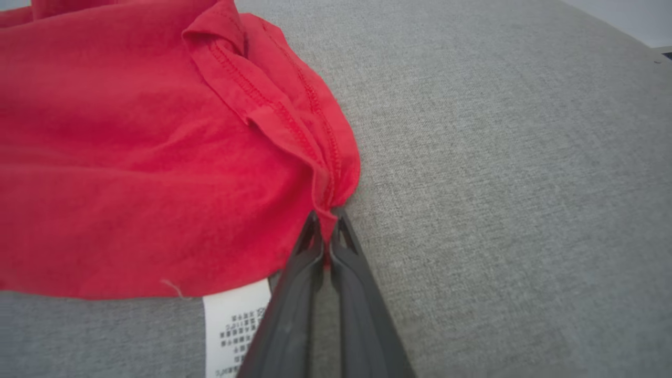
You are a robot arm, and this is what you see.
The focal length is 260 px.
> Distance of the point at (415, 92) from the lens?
About 5.5 in from the camera.
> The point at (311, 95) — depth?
I'd estimate 4.9 in.
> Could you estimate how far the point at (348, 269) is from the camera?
It's roughly 2.8 in from the lens.
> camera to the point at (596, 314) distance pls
3.2 in, roughly.
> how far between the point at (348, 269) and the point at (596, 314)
Close to 3.4 in.
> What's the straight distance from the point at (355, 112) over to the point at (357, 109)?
Around 0.1 in.
